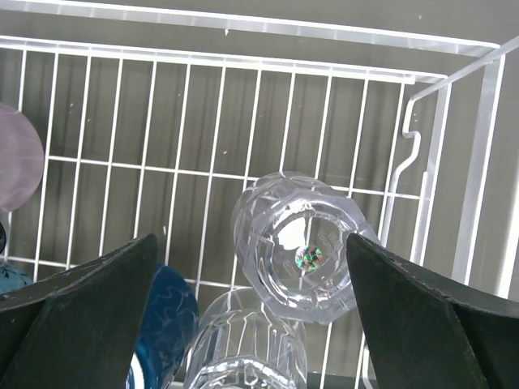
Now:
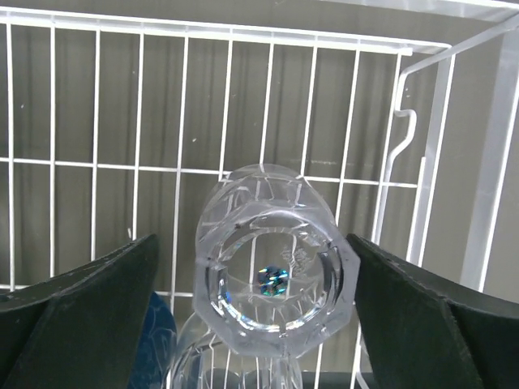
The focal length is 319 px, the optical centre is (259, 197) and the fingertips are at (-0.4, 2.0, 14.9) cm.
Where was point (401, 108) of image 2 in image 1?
[409, 130]
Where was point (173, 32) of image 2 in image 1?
[213, 63]
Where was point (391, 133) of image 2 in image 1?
[395, 151]
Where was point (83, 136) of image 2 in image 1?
[135, 144]
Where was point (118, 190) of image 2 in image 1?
[159, 191]
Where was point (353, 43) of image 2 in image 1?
[363, 73]
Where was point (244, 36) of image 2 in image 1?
[271, 66]
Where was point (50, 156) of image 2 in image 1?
[109, 158]
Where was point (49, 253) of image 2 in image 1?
[98, 242]
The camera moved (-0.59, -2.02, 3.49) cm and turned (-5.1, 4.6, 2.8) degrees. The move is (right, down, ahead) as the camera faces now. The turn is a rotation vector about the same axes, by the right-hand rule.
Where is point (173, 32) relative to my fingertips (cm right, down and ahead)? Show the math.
Same point in image 1: (213, 63)
Lens distortion: small
Without the rotation = (213, 63) rotated by (5.1, -4.6, -2.8) degrees = (176, 29)
Disparity in x = 176 - 173 = 3 px, too small to triangulate
Depth ≈ 19.9 cm
Right of the camera ≈ -5.5 cm
Down from the camera ≈ -10.4 cm
From the fingertips = (right, down, depth) - fingertips = (-5.5, -10.4, 19.9) - (-0.4, 2.0, 14.9) = (-5.1, -12.4, 5.0) cm
Would the fingertips close on that exact spot? no
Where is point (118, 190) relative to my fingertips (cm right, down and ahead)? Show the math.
Same point in image 1: (159, 191)
Lens distortion: small
Without the rotation = (159, 191) rotated by (5.1, -4.6, -2.8) degrees = (129, 168)
Disparity in y = 168 - 190 = -22 px
Pixels from centre = 168 - 197 = -29 px
Depth = (focal length * move down - pixels from centre * move ahead) / disparity = (319 * (-2.02) - (-29) * 3.49) / (-22) = (-644.38 - (-101.21)) / (-22) = -543.17 / (-22) = 24.7 cm
Right of the camera = (x - centre x) * depth / focal length = (118 - 259) * 24.7 / 319 = -10.9 cm
Down from the camera = (y - centre y) * depth / focal length = (190 - 197) * 24.7 / 319 = -0.5 cm
From the fingertips = (right, down, depth) - fingertips = (-10.9, -0.5, 24.7) - (-0.4, 2.0, 14.9) = (-10.5, -2.5, 9.8) cm
Would the fingertips close on that exact spot? no
